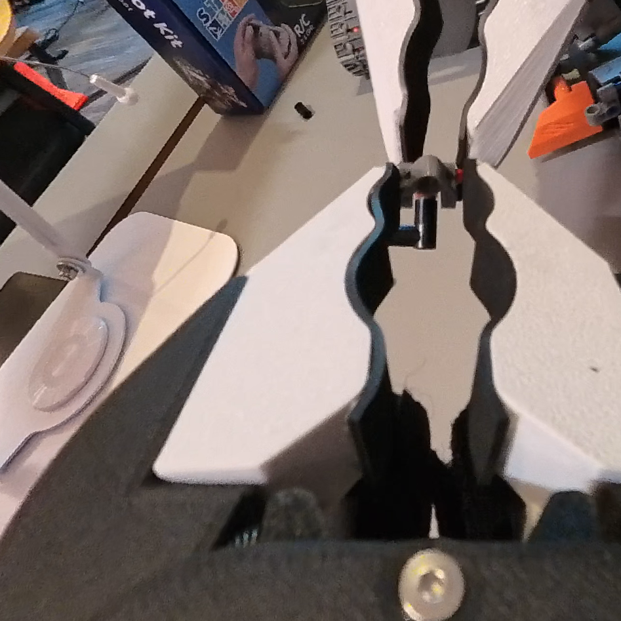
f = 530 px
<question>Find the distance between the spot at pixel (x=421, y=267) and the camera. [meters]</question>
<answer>0.268 m.</answer>
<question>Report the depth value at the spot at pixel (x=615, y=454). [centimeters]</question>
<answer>6.1 cm from the camera.</answer>
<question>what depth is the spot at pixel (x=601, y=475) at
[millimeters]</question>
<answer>Around 60 mm.</answer>
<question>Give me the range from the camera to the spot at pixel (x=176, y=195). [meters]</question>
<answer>Estimated at 0.452 m.</answer>
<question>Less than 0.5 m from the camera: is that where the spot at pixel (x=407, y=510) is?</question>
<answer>yes</answer>
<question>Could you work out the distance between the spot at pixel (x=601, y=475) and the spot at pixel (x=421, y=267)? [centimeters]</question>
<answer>About 21.4 cm apart.</answer>
